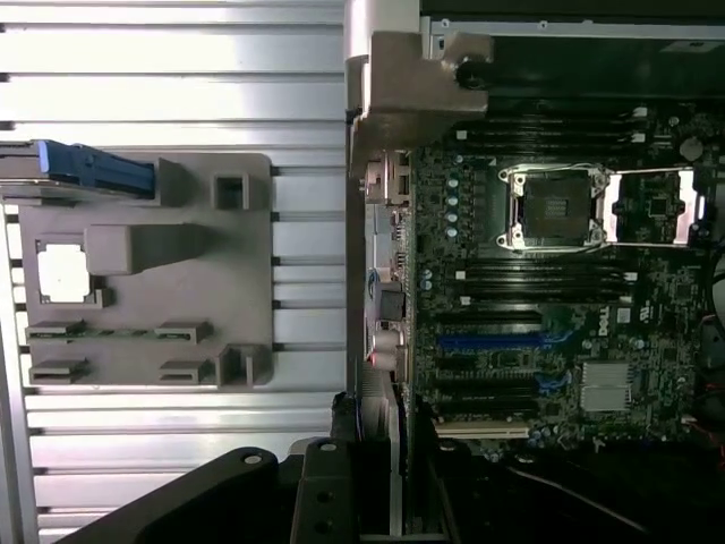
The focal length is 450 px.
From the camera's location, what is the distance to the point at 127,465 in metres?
0.424

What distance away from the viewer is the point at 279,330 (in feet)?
1.348

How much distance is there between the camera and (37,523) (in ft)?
1.409

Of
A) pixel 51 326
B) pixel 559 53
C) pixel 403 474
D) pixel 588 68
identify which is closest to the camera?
pixel 403 474

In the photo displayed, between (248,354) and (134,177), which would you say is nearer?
(134,177)

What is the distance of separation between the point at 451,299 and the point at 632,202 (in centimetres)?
17.8

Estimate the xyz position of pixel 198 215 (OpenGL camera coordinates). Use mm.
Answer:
(-143, 54, -390)

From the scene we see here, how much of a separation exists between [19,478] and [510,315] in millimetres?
485

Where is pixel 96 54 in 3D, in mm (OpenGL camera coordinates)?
(-227, 190, -377)

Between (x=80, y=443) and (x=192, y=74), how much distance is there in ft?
1.170

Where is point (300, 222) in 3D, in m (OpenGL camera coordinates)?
(-0.054, 0.049, -0.399)

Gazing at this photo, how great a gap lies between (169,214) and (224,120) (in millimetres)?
95

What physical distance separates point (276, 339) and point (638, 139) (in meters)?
0.351

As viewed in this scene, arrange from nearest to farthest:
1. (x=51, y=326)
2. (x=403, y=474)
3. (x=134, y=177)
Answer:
(x=403, y=474), (x=134, y=177), (x=51, y=326)

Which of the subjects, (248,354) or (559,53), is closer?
(559,53)

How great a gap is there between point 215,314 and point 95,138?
185mm

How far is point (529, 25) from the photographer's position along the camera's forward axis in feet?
0.729

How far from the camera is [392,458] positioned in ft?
0.378

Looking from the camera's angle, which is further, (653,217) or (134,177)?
(653,217)

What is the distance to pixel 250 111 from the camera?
385mm

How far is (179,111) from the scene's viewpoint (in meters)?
0.384

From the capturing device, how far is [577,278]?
1.271ft

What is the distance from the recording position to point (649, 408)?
1.337ft
